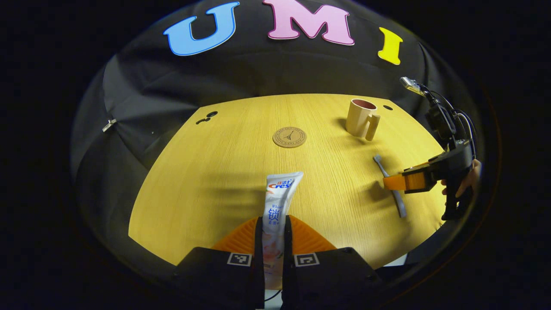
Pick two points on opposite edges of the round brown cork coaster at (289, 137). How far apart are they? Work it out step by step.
Actual size ≈ 9.2 cm
Edges: (272, 137), (306, 137)
Apparent size = 306 − 272 = 34 px
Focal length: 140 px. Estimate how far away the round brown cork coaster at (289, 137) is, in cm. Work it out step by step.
Distance from the camera = focal length × actual size ÷ apparent size = 140 × 9.2 ÷ 34 = 37.9 cm
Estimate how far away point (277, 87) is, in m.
0.553
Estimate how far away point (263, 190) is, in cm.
25.5
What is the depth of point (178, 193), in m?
0.254
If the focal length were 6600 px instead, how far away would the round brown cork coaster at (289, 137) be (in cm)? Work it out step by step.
Distance from the camera = focal length × actual size ÷ apparent size = 6600 × 9.2 ÷ 34 = 1785.9 cm
